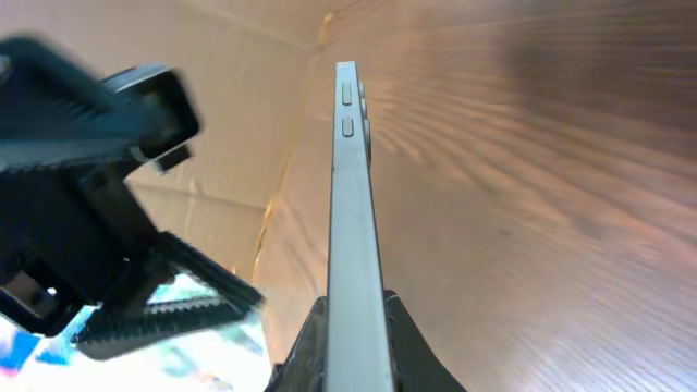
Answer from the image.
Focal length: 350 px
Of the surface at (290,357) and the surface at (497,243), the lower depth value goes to the surface at (290,357).
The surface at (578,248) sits 0.20 m from the camera.
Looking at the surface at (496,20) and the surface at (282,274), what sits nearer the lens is the surface at (496,20).
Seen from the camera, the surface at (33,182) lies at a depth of 0.14 m.
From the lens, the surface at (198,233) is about 0.82 m away.
